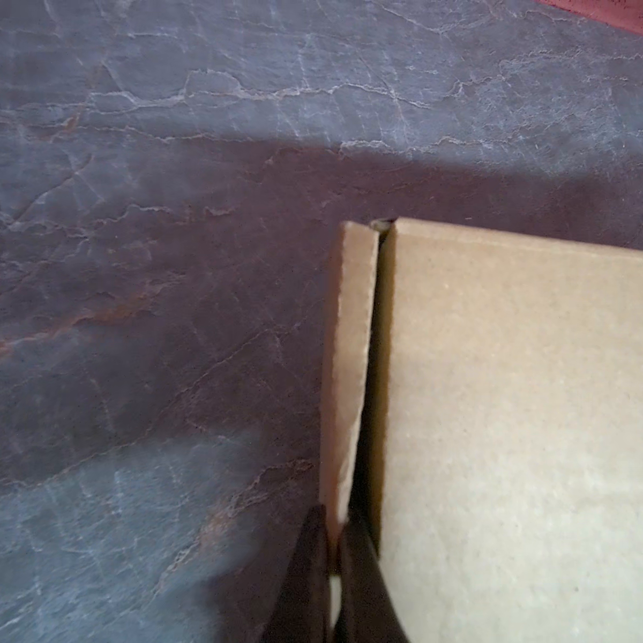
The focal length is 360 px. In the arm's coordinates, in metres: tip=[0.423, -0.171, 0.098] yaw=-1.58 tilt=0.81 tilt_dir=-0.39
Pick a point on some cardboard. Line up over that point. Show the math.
Cardboard: pixel (606, 447)
Going straight down, the gripper lands at: (261, 482)
Offset right in the image ≈ 0.078 m
Offset up in the image ≈ 0.019 m
Image right, in the arm's axes = (cos(yaw), sin(yaw)) = (cos(-1.58), sin(-1.58)) = (-0.009, -1.000)
Image up, in the arm's axes = (-sin(yaw), cos(yaw)) = (1.000, -0.009)
Move = offset right × image right + offset up × image up = 0.078 × (-0.009, -1.000) + 0.019 × (1.000, -0.009) = (0.018, -0.078) m
Target = tip + move = (0.423, -0.171) + (0.018, -0.078) = (0.441, -0.249) m
Distance to move = √(0.018² + (-0.078)²) = 0.080 m
Lined up to begin with (within 0.02 m)? 0.080 ≥ 0.02, so no
